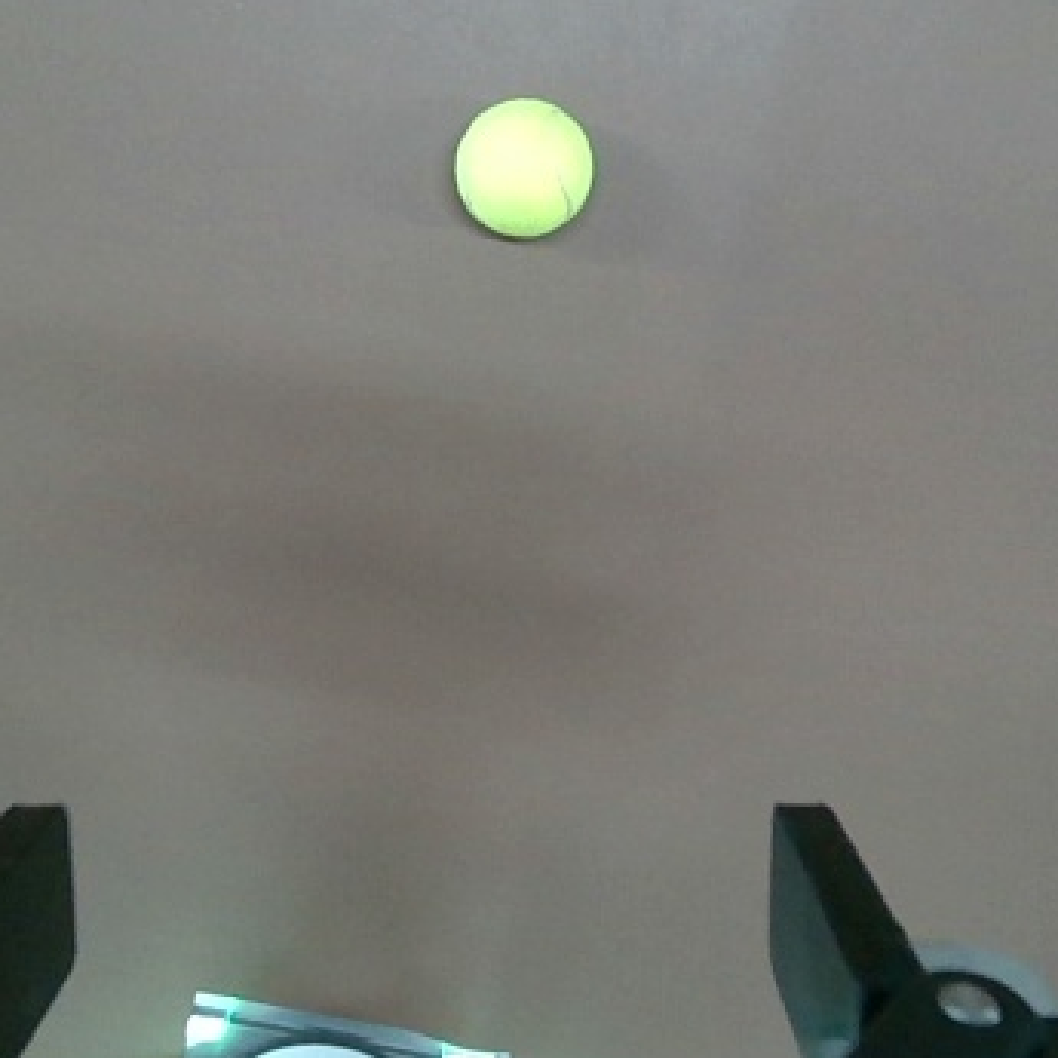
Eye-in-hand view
Query: Please work out how wide the yellow-green tennis ball is. Roughly is fine.
Result: 3 inches
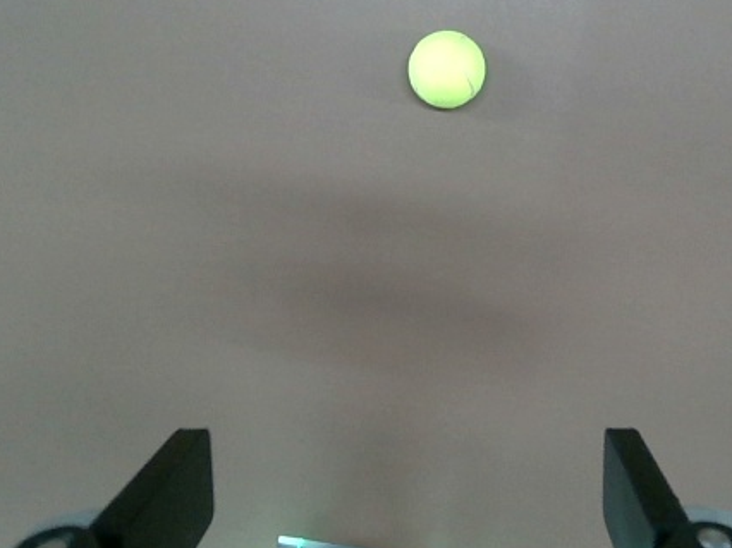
Query: Please work out how wide the tennis ball is. Roughly is fine.
Result: 3 inches
